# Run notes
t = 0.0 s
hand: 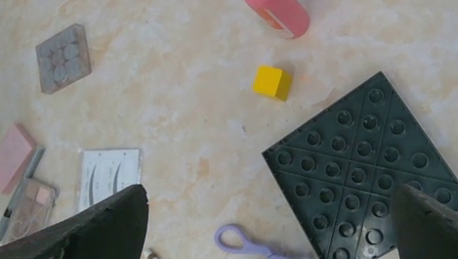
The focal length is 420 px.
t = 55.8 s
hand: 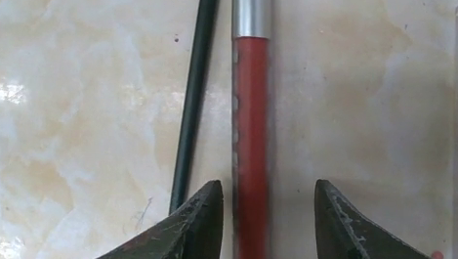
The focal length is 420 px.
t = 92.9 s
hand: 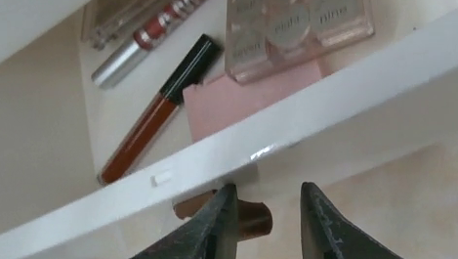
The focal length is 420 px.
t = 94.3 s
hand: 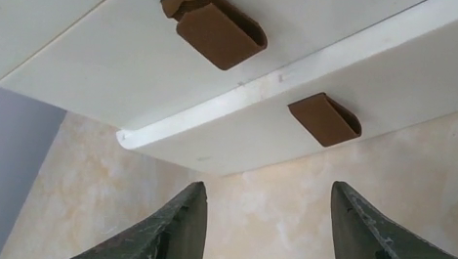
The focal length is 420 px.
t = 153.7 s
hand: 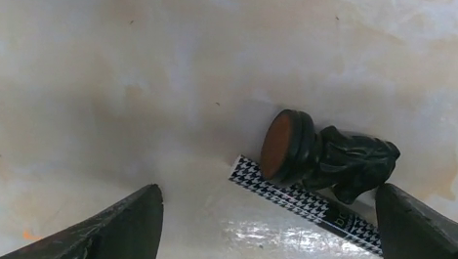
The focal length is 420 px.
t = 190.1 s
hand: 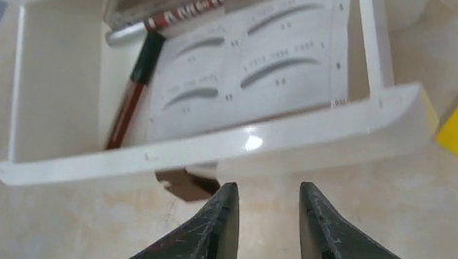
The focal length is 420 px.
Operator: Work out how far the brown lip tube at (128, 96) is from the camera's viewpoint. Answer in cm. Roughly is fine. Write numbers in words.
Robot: thirty-two centimetres
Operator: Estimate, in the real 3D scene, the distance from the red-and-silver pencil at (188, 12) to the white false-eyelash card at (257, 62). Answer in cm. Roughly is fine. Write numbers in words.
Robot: nine centimetres
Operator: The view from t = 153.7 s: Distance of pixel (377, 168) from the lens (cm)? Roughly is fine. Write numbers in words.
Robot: thirteen centimetres
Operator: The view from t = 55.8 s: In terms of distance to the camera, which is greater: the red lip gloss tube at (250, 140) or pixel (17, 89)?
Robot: pixel (17, 89)
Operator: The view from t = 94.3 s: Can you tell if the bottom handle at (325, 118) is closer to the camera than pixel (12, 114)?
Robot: yep
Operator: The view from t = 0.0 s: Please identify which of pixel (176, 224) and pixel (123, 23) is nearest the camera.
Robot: pixel (176, 224)
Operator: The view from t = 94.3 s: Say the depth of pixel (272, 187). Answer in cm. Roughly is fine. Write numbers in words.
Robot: twenty-seven centimetres
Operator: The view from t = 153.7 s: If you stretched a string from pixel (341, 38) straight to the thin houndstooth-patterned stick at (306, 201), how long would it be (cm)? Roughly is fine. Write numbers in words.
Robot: six centimetres
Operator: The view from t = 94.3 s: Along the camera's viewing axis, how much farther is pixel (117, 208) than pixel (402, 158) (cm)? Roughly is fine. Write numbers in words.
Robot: eighteen centimetres
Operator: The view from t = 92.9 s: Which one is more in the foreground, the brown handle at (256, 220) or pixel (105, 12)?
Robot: the brown handle at (256, 220)
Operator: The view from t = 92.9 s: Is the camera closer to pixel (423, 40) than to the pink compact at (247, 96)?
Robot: yep
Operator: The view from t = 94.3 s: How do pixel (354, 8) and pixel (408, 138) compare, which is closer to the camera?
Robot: pixel (354, 8)
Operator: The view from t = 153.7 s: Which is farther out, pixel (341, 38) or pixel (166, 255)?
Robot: pixel (166, 255)
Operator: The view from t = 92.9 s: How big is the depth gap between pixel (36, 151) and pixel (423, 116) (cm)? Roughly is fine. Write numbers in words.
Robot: eleven centimetres
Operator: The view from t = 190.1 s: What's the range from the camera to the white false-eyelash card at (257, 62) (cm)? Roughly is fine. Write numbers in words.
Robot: twenty-four centimetres
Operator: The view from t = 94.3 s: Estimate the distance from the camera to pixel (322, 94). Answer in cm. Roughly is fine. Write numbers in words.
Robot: nineteen centimetres
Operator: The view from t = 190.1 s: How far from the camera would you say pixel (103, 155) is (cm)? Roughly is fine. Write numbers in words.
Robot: twenty-four centimetres
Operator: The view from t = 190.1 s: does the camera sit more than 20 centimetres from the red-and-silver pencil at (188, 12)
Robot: yep
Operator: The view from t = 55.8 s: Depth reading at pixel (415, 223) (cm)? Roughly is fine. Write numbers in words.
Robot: fourteen centimetres
